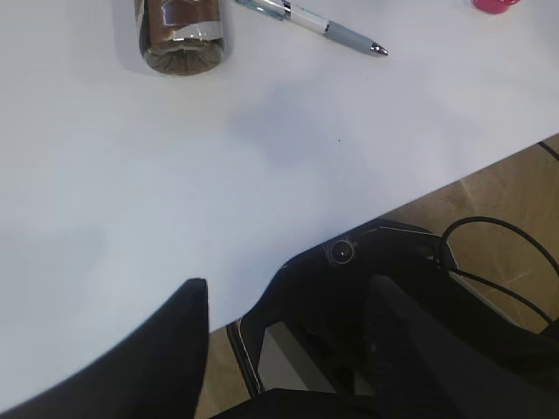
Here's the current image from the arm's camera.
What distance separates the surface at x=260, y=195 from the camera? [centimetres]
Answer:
33.6 cm, roughly.
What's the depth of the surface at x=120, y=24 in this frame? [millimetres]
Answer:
Somewhere near 328 mm.
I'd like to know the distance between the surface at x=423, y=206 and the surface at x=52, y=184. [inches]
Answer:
Estimated: 41.5 in.
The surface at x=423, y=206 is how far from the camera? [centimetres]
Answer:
120.2 cm from the camera.
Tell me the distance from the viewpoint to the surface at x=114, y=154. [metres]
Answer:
About 0.320 m from the camera.
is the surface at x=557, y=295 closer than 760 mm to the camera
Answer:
No
